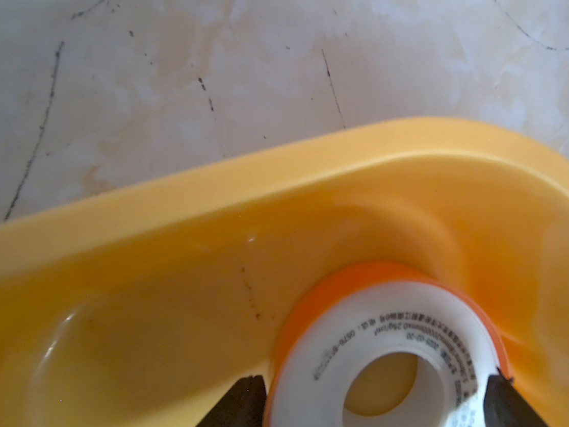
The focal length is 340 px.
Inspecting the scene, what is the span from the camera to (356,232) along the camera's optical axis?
10.6 cm

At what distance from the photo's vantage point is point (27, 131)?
0.357 ft

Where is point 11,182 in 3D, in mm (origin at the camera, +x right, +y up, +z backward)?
(-68, 8, -109)

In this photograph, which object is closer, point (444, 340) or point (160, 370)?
point (444, 340)

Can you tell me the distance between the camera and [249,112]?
0.11 metres

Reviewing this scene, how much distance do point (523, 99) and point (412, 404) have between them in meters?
0.10

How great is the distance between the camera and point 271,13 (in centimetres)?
10.5

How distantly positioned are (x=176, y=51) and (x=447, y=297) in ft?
0.33

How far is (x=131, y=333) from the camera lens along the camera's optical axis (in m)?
0.11

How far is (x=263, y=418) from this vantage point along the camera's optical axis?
89 mm

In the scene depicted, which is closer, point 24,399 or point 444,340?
point 444,340

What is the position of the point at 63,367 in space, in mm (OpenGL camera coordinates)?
(-57, -39, -111)

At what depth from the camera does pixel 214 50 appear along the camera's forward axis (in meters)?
0.11

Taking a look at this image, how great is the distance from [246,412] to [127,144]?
0.07 metres

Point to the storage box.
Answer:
(351, 154)

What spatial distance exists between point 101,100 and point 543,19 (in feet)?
0.48

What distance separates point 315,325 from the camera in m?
0.09
